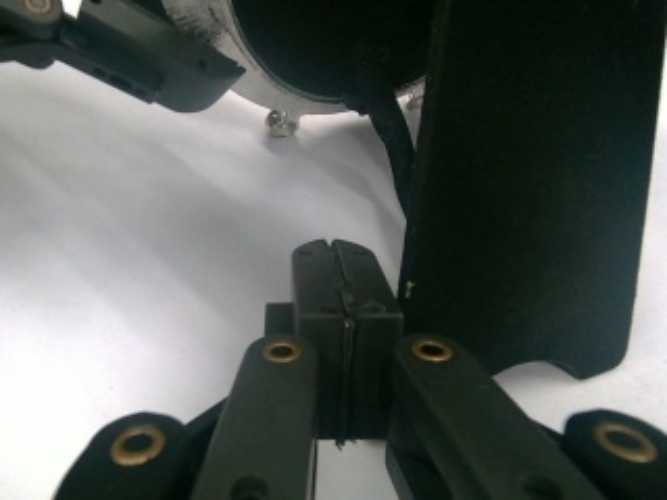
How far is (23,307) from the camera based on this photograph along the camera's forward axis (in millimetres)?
120

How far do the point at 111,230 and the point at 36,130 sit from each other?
62mm

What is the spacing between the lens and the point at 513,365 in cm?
12.0

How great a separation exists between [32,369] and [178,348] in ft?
0.124

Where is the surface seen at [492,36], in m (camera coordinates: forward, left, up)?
(0.106, -0.036, 0.049)

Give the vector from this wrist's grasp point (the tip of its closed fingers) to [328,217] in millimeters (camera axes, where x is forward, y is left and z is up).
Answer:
(35, 0, 17)

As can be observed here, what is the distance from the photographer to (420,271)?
4.02 inches

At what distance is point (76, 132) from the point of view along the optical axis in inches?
6.38

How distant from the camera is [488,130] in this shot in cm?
10.9

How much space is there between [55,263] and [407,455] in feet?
0.379

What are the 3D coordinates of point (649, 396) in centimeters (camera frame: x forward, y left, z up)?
(12.2, -7.9, -3.7)

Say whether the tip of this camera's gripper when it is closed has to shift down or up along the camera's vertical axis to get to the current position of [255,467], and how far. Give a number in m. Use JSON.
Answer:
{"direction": "down", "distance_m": 0.017}

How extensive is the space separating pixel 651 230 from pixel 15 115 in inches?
9.06

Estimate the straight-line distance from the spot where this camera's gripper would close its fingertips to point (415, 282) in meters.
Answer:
0.024

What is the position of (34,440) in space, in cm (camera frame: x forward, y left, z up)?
(10.1, 7.1, -4.6)

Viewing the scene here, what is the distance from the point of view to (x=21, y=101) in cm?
17.0

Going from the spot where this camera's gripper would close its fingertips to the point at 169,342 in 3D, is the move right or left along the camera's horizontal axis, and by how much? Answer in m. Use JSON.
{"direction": "left", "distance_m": 0.042}

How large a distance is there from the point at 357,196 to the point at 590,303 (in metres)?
0.073

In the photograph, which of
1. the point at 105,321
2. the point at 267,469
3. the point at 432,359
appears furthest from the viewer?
the point at 105,321

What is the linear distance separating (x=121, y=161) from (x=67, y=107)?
42 millimetres

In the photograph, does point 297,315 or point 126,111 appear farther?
point 126,111

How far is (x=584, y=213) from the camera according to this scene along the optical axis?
11.9cm

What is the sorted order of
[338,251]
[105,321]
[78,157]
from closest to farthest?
[338,251] < [105,321] < [78,157]

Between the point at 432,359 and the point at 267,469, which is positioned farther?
the point at 432,359

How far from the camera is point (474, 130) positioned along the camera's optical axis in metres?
0.108

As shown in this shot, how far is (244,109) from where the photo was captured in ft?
0.577
